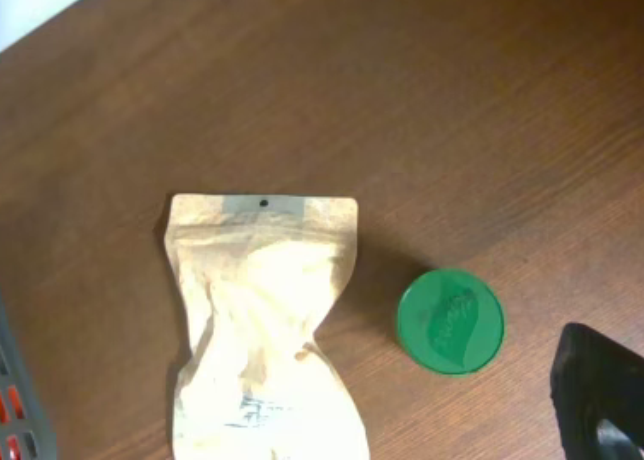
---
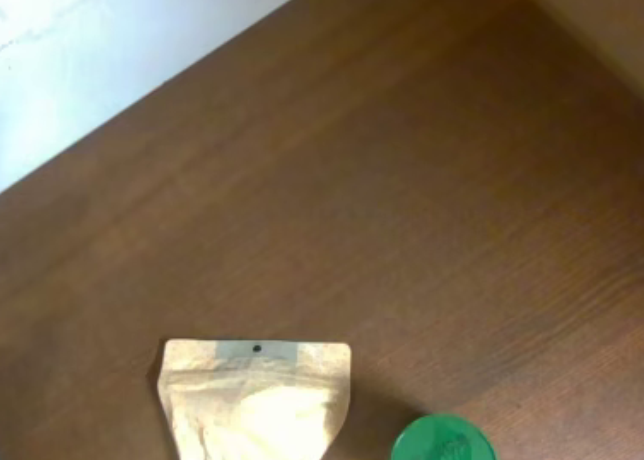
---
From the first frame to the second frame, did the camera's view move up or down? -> Up.
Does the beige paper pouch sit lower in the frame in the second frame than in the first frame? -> Yes.
